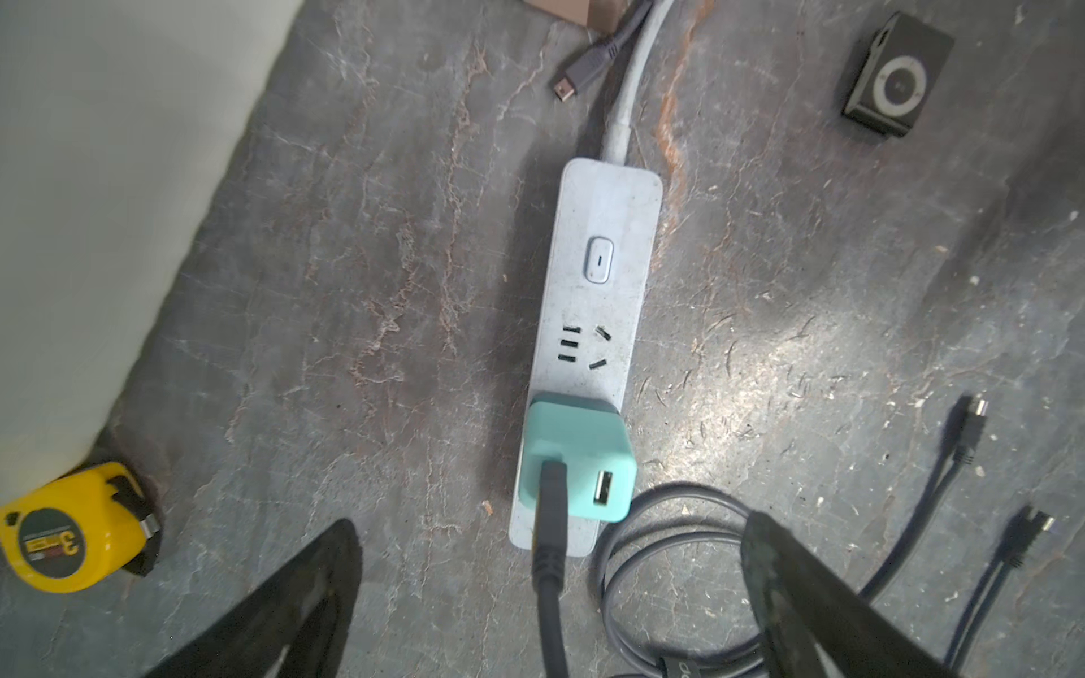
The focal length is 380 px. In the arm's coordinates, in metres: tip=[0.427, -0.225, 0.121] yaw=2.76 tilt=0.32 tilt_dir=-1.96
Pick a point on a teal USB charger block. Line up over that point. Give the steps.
Teal USB charger block: at (574, 431)
Going straight down, the gripper lands at: (548, 501)
Gap right in the picture: about 0.010 m
Gap up in the picture: about 0.008 m
Picture right, in the arm's axes = (cos(yaw), sin(yaw)) = (cos(2.76), sin(2.76)) = (-0.928, 0.372)
Picture up, in the arm's axes = (-sin(yaw), cos(yaw)) = (-0.372, -0.928)
Move = gap right * picture right + gap up * picture up = 0.010 * (-0.928, 0.372) + 0.008 * (-0.372, -0.928) = (-0.012, -0.004) m
Goal = tip + move = (0.427, -0.225) + (-0.012, -0.004) = (0.415, -0.229) m
Distance to move = sqrt((-0.012)^2 + (-0.004)^2) = 0.013 m
Lined up before moving (within 0.02 m)? 0.013 < 0.02, so yes
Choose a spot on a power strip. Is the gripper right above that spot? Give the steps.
Power strip: at (612, 196)
Going straight down, the gripper lands at: (548, 501)
Gap right in the picture: about 0.027 m
Gap up in the picture: about 0.093 m
Picture right, in the arm's axes = (cos(yaw), sin(yaw)) = (cos(2.76), sin(2.76)) = (-0.928, 0.372)
Picture up, in the arm's axes = (-sin(yaw), cos(yaw)) = (-0.372, -0.928)
Move = gap right * picture right + gap up * picture up = 0.027 * (-0.928, 0.372) + 0.093 * (-0.372, -0.928) = (-0.060, -0.076) m
Goal = tip + move = (0.427, -0.225) + (-0.060, -0.076) = (0.367, -0.301) m
Distance to move = sqrt((-0.060)^2 + (-0.076)^2) = 0.097 m
Lined up (within 0.02 m)? 0.097 >= 0.02, so no
